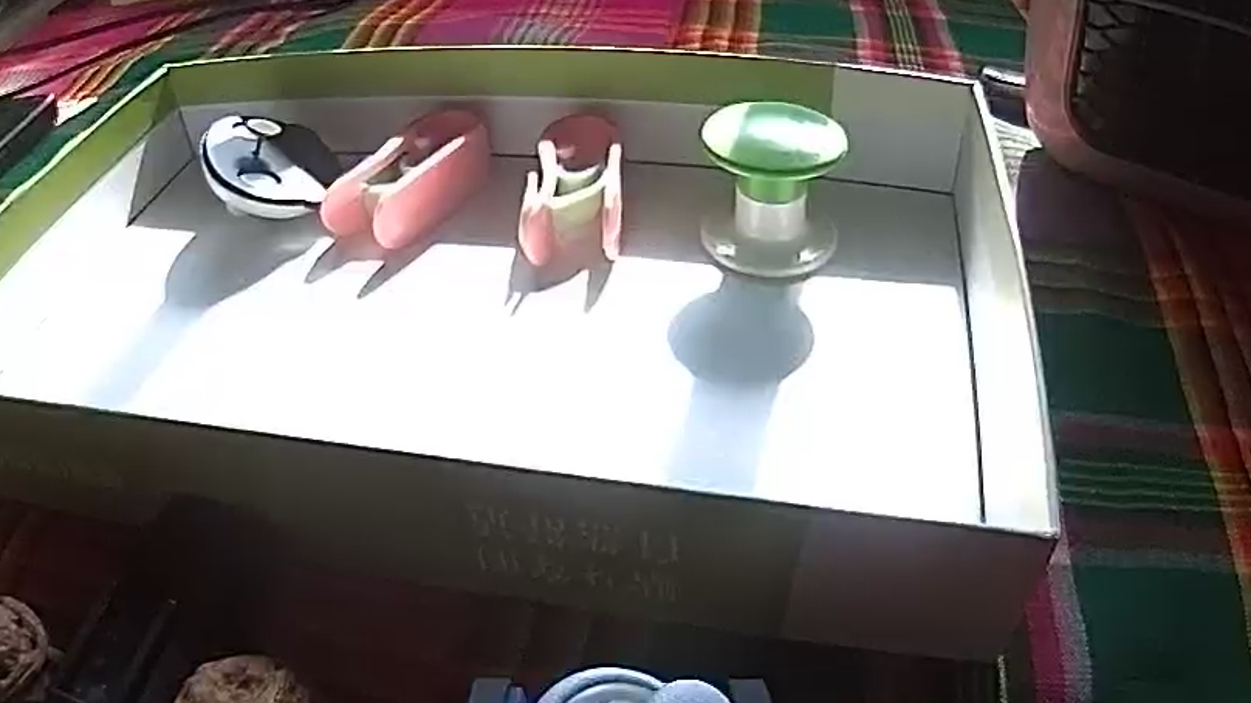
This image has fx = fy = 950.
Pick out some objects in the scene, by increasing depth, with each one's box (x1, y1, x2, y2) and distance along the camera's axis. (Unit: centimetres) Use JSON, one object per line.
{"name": "green spool", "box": [701, 99, 850, 280], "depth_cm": 20.2}
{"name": "pink plastic clip", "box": [519, 115, 622, 271], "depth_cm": 22.2}
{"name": "pink plastic clip", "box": [320, 110, 491, 252], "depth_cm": 22.8}
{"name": "black and white object", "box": [198, 115, 345, 220], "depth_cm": 23.9}

